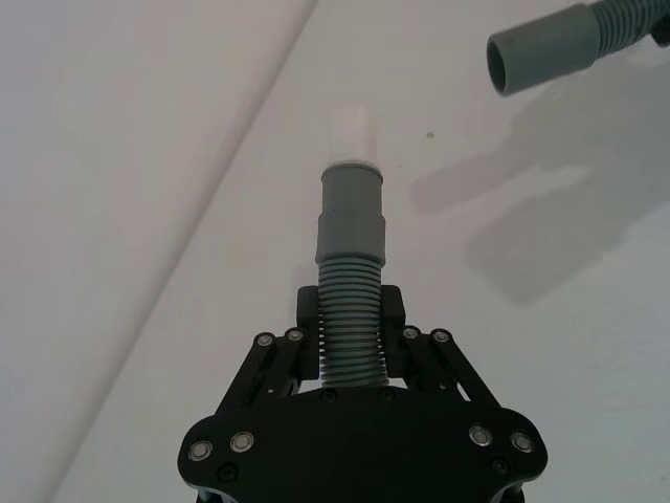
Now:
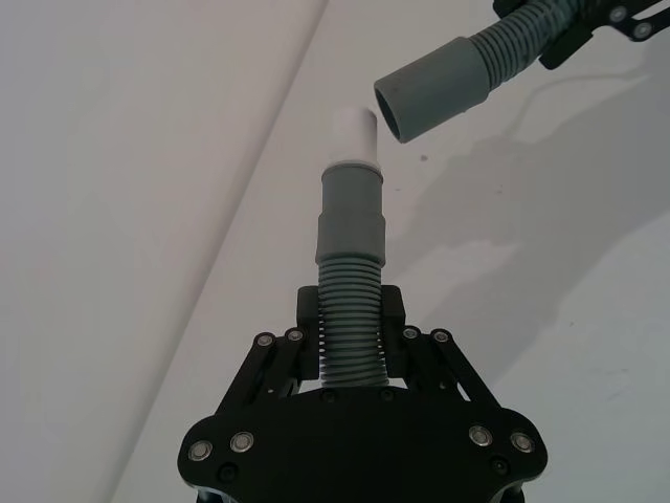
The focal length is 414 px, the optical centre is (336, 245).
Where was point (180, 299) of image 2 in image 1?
[155, 255]
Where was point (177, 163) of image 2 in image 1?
[164, 108]
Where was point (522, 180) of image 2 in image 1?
[536, 164]
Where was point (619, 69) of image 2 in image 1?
[647, 59]
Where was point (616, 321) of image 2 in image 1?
[619, 318]
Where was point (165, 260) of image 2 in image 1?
[143, 211]
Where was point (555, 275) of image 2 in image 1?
[561, 265]
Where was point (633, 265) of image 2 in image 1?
[643, 263]
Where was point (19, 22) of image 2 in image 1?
out of view
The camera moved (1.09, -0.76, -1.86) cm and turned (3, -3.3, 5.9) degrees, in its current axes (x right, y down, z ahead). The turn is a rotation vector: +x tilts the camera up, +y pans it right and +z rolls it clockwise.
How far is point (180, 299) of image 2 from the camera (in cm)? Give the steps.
In image 1: (155, 255)
Lens distortion: small
Corrected for the turn = (155, 255) rotated by (-3, 3.3, -5.9) degrees = (185, 293)
Shift in y = 293 - 299 = -6 px, too small to triangulate
Estimated depth ≈ 37.4 cm
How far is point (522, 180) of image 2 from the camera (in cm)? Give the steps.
In image 1: (536, 164)
Lens distortion: small
Corrected for the turn = (536, 164) rotated by (-3, 3.3, -5.9) degrees = (555, 163)
Shift in x = 555 - 522 = 33 px
Pixels from centre = 555 - 336 = 219 px
Depth = (focal length × move right - pixels from centre × move ahead) / shift = (414 × 1.09 - 219 × (-1.86)) / 33 = (451.26 - (-407.34)) / 33 = 858.6 / 33 = 26.0 cm
